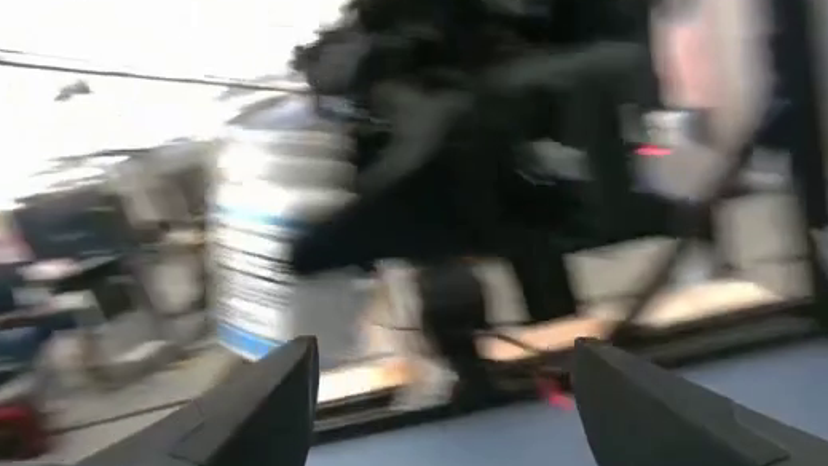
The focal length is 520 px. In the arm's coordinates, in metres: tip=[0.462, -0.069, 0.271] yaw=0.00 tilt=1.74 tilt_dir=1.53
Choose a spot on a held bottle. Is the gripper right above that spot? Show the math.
Held bottle: at (268, 230)
Going straight down, the gripper lands: below the image
Offset right in the image ≈ -0.047 m
Offset up in the image ≈ 0.067 m
Image right, in the arm's axes = (cos(yaw), sin(yaw)) = (cos(0.00), sin(0.00)) = (1.000, 0.000)
Image up, in the arm's axes = (-sin(yaw), cos(yaw)) = (0.000, 1.000)
Move = offset right * image right + offset up * image up = -0.047 * (1.000, 0.000) + 0.067 * (0.000, 1.000) = (-0.047, 0.067) m
Target = tip + move = (0.462, -0.069) + (-0.047, 0.067) = (0.415, -0.002) m
Distance to move = sqrt((-0.047)^2 + 0.067^2) = 0.082 m
Lined up (within 0.02 m)? 0.082 >= 0.02, so no
